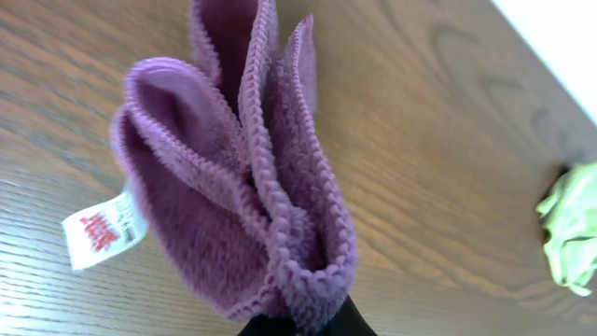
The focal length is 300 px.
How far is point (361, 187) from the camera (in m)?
0.274
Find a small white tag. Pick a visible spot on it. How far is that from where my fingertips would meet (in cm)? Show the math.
Where the fingertips would meet: at (298, 276), depth ≈ 9.5 cm
Small white tag: at (106, 228), depth ≈ 17.9 cm
Forward = object depth - fingertip depth = 17.9 - 9.5 = 8.4 cm
Right of the fingertips ≈ -11.4 cm
Down from the fingertips ≈ 0.2 cm
Straight-line distance = sqrt(forward^2 + right^2 + down^2) = sqrt(8.4^2 + (-11.4)^2 + 0.2^2) = 14.2 cm
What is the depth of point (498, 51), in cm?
38.0
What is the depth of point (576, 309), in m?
0.524
